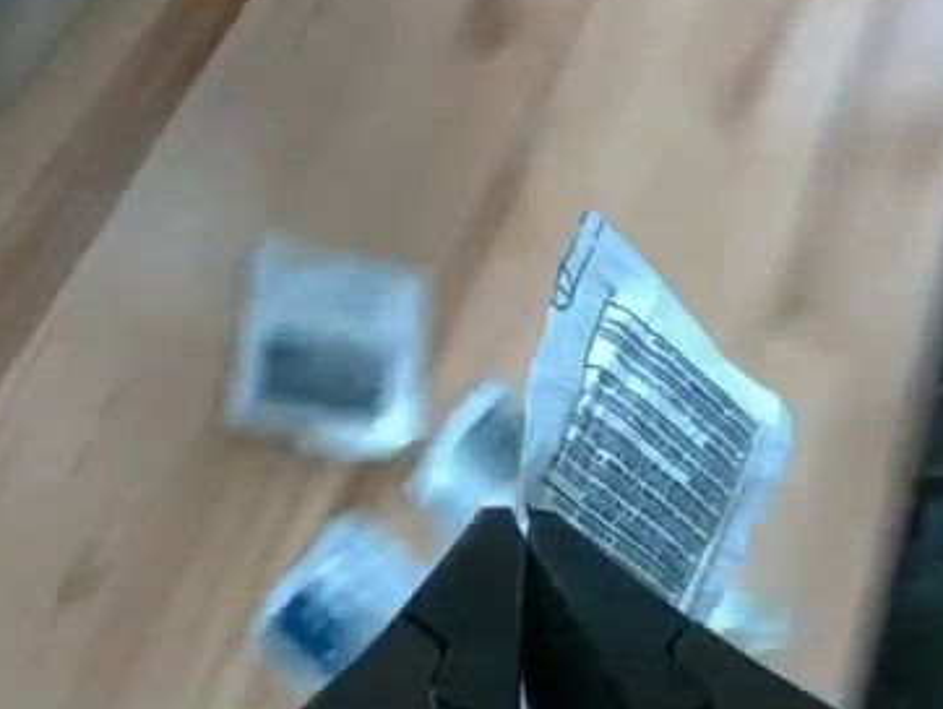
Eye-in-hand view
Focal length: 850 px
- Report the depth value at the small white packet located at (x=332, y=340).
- ~235 millimetres
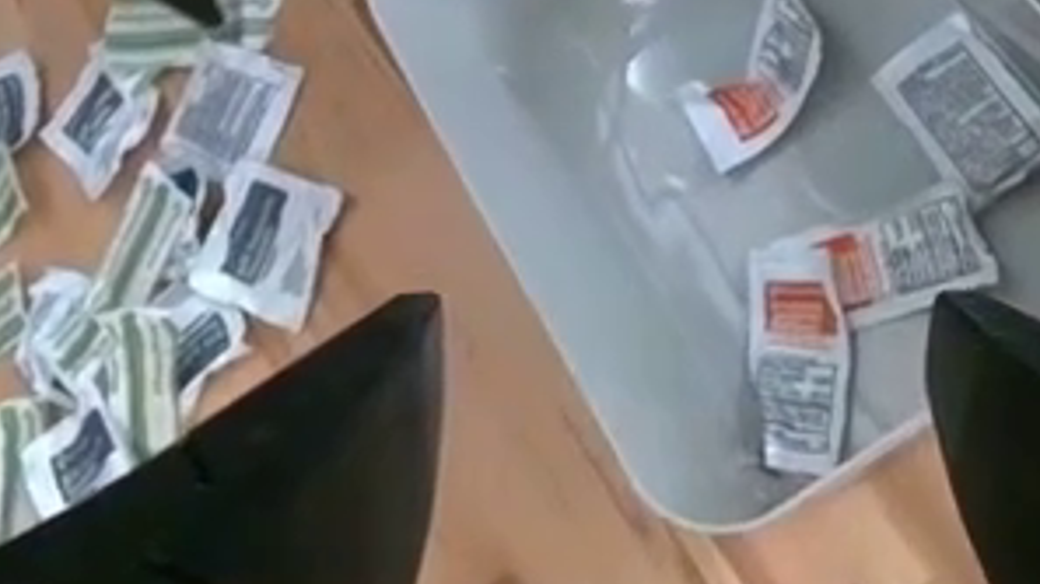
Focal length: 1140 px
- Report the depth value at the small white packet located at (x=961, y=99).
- ~314 millimetres
